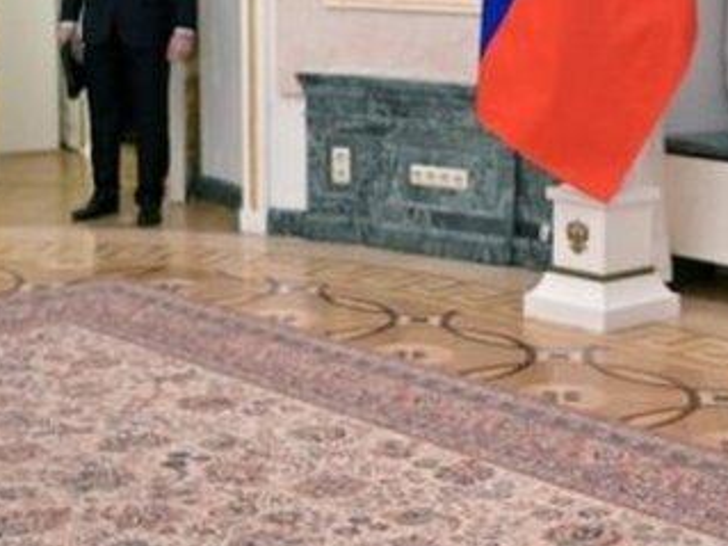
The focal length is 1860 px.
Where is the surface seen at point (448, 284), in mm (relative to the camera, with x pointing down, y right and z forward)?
(41, 309, 6785)

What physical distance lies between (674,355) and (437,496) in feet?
5.33

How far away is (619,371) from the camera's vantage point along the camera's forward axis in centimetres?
552

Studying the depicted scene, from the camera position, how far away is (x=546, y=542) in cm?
403

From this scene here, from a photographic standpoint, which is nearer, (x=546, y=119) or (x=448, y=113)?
(x=546, y=119)

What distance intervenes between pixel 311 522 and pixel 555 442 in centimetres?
87

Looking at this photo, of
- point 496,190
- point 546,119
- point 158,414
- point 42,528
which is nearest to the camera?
point 42,528

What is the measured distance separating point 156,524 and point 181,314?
213 cm

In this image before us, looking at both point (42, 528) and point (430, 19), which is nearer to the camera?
point (42, 528)

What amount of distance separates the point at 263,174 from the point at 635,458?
3.49 metres

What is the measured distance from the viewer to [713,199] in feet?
21.1

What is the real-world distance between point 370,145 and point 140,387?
243 centimetres

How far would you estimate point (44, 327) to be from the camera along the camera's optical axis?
19.8ft

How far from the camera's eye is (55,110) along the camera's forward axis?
10.4 meters

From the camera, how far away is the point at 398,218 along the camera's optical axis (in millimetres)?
7426

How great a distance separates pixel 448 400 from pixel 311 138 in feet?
8.88

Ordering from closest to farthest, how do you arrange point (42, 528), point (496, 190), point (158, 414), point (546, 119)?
point (42, 528)
point (158, 414)
point (546, 119)
point (496, 190)

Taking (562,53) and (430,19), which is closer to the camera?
(562,53)

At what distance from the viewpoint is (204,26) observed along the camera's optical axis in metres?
8.50

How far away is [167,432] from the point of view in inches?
190

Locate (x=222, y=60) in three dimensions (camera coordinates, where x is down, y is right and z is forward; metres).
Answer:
(-0.97, -0.65, 8.49)

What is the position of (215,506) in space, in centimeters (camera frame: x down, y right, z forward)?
(53, -34, 426)

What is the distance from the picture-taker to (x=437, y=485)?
4.40m
